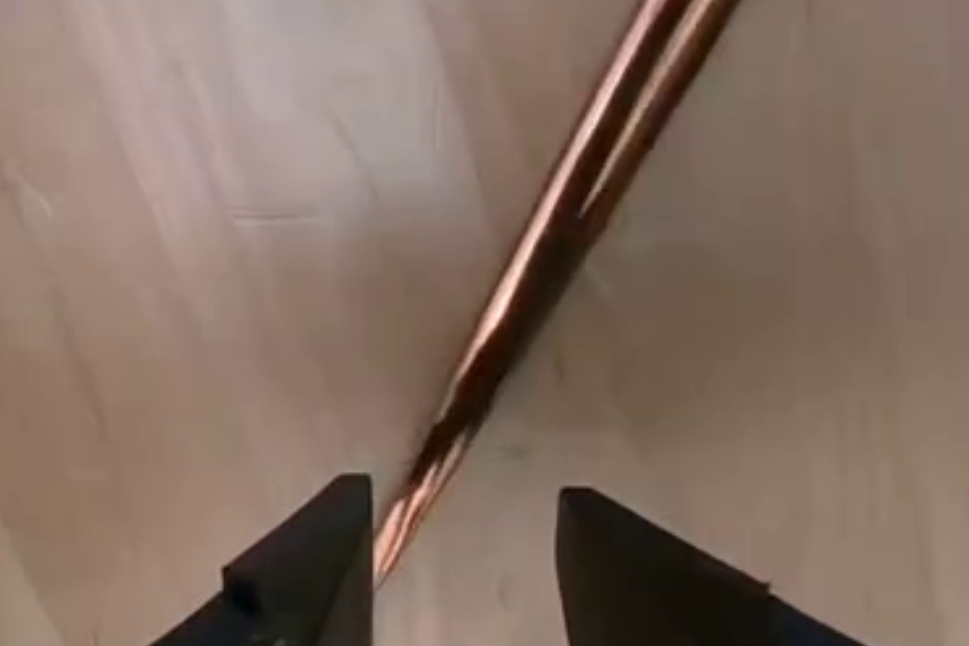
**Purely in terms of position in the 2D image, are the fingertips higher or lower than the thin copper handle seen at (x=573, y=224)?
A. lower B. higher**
A.

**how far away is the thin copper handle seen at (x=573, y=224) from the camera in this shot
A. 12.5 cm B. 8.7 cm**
A.

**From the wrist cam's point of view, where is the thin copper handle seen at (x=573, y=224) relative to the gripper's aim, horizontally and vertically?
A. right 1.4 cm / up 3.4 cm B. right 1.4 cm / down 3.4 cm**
A.

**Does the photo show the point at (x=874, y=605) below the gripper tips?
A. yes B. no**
A.

